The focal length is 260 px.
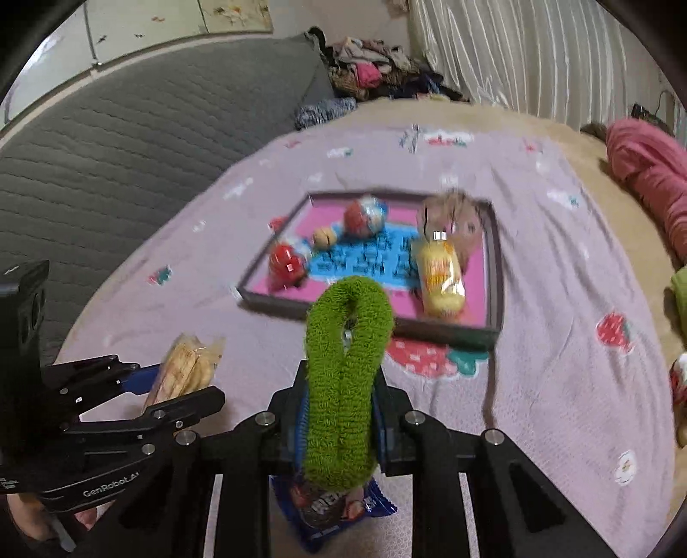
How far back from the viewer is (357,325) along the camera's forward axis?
0.11 m

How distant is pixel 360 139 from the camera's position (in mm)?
650

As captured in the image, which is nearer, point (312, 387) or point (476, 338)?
point (312, 387)

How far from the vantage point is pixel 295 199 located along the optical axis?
479 millimetres

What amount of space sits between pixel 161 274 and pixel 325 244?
322 millimetres

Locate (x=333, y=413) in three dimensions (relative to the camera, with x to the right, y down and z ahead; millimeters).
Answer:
(-3, 41, 90)

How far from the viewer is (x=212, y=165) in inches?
28.84

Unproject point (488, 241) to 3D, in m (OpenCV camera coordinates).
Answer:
(0.195, -0.078, 0.305)

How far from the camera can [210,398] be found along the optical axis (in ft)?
0.46

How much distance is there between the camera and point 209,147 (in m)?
0.70

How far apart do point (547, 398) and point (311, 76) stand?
1660mm

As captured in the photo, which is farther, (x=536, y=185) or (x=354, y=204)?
(x=536, y=185)

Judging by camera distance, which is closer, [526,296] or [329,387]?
[329,387]

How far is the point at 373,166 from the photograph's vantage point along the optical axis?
1.642ft

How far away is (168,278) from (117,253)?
1.015 ft

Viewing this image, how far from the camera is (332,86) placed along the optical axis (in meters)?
1.28

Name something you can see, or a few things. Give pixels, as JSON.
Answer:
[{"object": "green fuzzy ring", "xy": [346, 378]}]

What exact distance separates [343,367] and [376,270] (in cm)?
23.2
